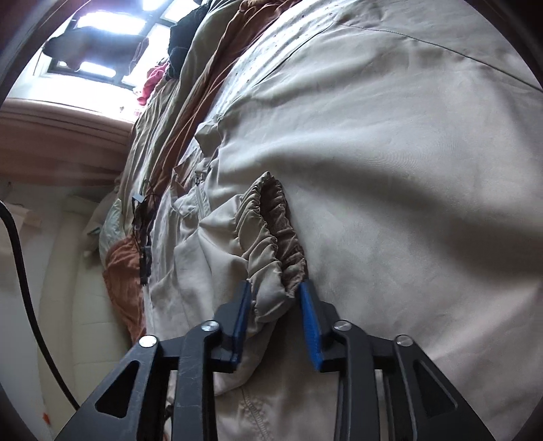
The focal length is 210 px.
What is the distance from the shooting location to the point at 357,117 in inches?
4.48

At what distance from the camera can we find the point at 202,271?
229 mm

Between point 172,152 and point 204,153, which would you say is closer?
point 204,153

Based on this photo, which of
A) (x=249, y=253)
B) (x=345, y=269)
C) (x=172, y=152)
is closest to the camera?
(x=345, y=269)

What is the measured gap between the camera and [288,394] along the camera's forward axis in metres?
0.110

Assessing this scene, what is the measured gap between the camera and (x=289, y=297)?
11.0 centimetres

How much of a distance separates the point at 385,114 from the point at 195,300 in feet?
0.807

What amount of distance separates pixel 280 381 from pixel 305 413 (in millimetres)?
30

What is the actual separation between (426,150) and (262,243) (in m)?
0.103

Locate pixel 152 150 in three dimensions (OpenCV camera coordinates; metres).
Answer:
(-0.412, -0.282, 0.590)

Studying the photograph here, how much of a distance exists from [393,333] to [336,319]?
2.9 centimetres

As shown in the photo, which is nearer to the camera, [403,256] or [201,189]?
[403,256]

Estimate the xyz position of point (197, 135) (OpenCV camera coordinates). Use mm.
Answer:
(-128, -163, 308)

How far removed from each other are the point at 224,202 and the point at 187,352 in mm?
188

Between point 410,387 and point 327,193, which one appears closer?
point 410,387

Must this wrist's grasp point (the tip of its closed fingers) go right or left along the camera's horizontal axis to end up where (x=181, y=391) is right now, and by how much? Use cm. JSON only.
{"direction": "left", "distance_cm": 2.8}

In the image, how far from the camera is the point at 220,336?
0.245 feet

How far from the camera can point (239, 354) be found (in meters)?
0.074

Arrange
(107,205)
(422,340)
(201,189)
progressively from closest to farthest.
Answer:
1. (422,340)
2. (201,189)
3. (107,205)

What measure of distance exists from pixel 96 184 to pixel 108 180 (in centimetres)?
11.6

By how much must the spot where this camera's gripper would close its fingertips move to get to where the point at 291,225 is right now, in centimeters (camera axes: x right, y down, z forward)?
(1.0, -4.2, 1.3)

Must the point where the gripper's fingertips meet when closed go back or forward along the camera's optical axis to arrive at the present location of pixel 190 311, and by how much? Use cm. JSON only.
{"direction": "forward", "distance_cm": 10.1}

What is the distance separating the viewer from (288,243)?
13.3 centimetres

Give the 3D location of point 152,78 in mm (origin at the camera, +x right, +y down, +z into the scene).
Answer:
(-796, -1012, 921)

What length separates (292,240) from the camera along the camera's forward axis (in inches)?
5.25

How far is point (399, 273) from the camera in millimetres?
81

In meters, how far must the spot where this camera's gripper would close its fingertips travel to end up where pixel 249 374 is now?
0.072
